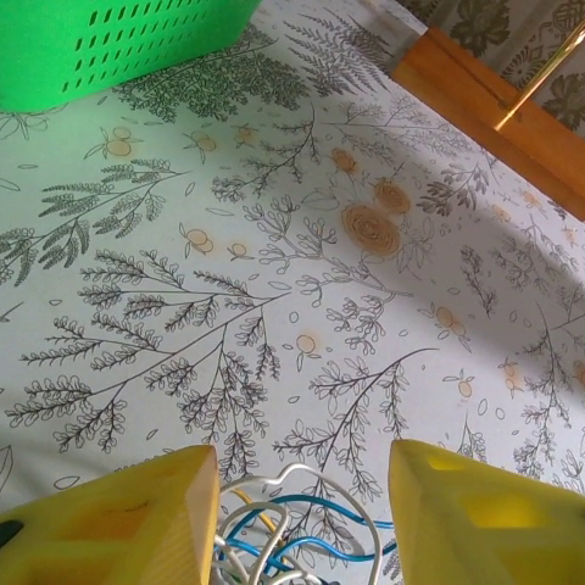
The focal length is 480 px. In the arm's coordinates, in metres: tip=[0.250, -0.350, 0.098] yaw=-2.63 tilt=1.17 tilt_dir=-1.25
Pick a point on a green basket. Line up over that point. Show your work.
Green basket: pixel (7, 55)
Where the gripper would land: (199, 544)
Gap right in the picture ~ -0.105 m
Gap up in the picture ~ 0.145 m
Picture right, in the arm's axes = (cos(yaw), sin(yaw)) = (cos(-2.63), sin(-2.63)) = (-0.872, -0.490)
Picture up, in the arm's axes = (-sin(yaw), cos(yaw)) = (0.490, -0.872)
Move = gap right * picture right + gap up * picture up = -0.105 * (-0.872, -0.490) + 0.145 * (0.490, -0.872) = (0.163, -0.075) m
Target = tip + move = (0.250, -0.350) + (0.163, -0.075) = (0.413, -0.425) m
Distance to move = sqrt(0.163**2 + (-0.075)**2) = 0.179 m
Lined up before the move (within 0.02 m)? 0.179 >= 0.02, so no
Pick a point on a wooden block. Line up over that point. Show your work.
Wooden block: pixel (439, 72)
Where the gripper would land: (199, 544)
Gap right in the picture ~ 0.155 m
Gap up in the picture ~ 0.374 m
Picture right, in the arm's axes = (cos(yaw), sin(yaw)) = (cos(-2.63), sin(-2.63)) = (-0.872, -0.490)
Picture up, in the arm's axes = (-sin(yaw), cos(yaw)) = (0.490, -0.872)
Move = gap right * picture right + gap up * picture up = 0.155 * (-0.872, -0.490) + 0.374 * (0.490, -0.872) = (0.048, -0.402) m
Target = tip + move = (0.250, -0.350) + (0.048, -0.402) = (0.298, -0.752) m
Distance to move = sqrt(0.048**2 + (-0.402)**2) = 0.405 m
Lined up before the move (within 0.02 m)? 0.405 >= 0.02, so no
